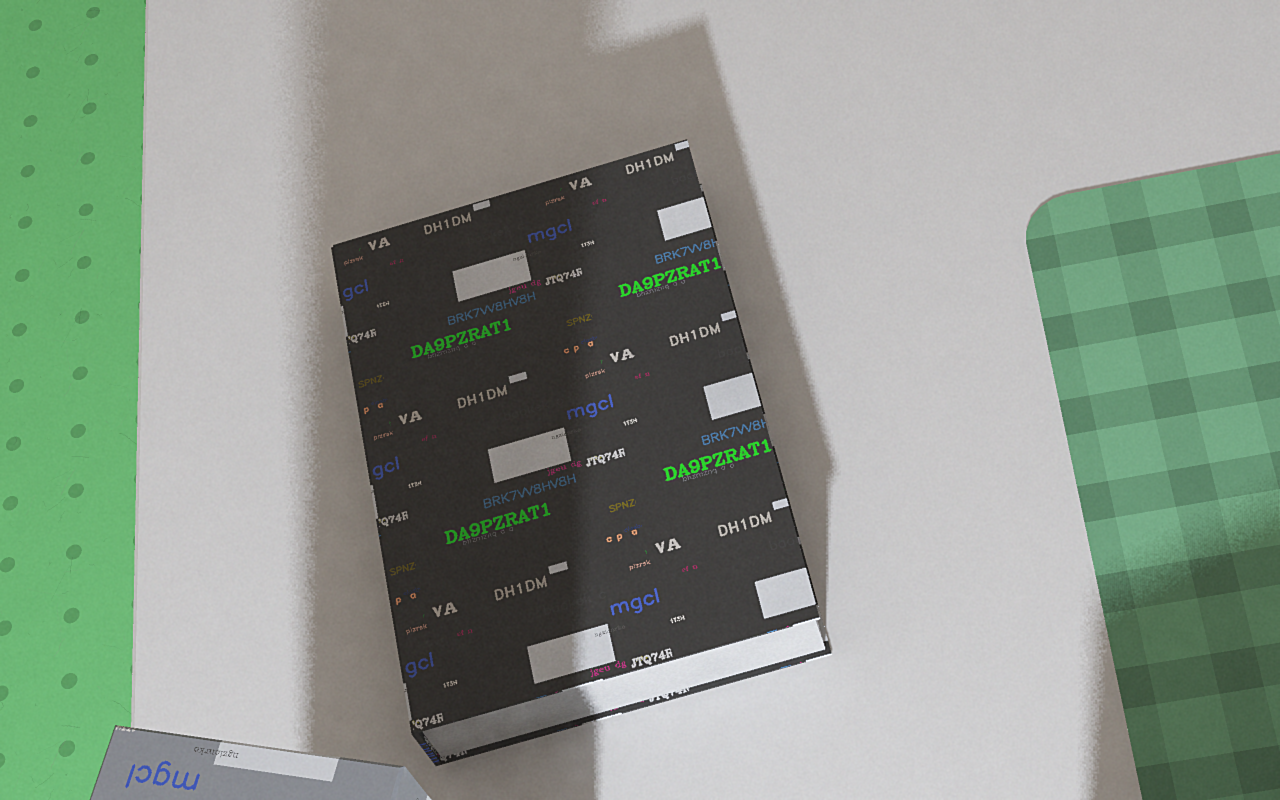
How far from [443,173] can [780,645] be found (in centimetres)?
23.5

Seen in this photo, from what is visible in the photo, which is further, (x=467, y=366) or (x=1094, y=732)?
(x=467, y=366)

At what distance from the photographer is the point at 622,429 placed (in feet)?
2.452

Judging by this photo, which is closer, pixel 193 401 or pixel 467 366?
pixel 467 366

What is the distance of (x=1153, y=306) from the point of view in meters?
0.760

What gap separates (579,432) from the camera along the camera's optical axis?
2.461ft

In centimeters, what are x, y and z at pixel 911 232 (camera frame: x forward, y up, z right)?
(79.5, 5.6, 9.2)

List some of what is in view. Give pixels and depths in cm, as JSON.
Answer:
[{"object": "book", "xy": [569, 458], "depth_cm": 74.6}]

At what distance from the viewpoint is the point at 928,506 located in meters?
0.742

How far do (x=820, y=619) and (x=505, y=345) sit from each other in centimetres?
13.9

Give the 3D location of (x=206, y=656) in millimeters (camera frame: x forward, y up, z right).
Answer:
(769, -84, -141)

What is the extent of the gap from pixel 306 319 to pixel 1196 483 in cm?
31.1

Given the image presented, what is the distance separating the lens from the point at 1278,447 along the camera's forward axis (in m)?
0.726

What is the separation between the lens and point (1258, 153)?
782 mm

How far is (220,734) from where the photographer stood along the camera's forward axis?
0.754 m

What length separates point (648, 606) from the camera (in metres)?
0.714

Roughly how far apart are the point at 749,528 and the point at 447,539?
0.096 m

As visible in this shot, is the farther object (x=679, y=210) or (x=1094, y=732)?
(x=679, y=210)
